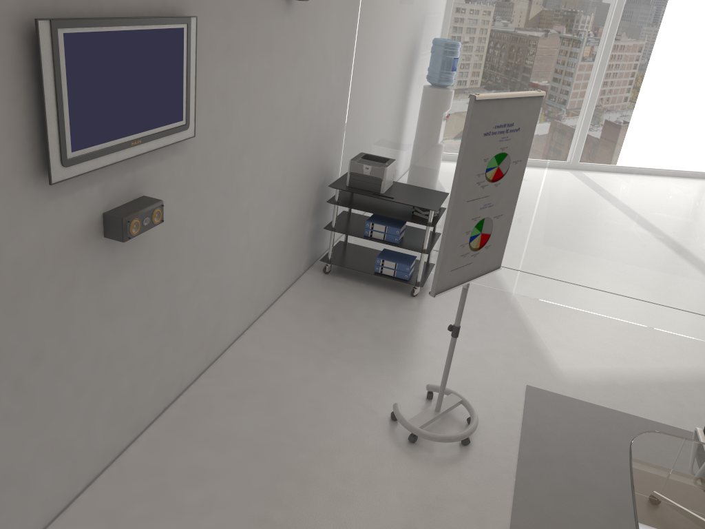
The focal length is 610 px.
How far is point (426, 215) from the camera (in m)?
5.39
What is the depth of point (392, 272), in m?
5.56
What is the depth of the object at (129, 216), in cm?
286.0
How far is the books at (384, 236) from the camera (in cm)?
551.6
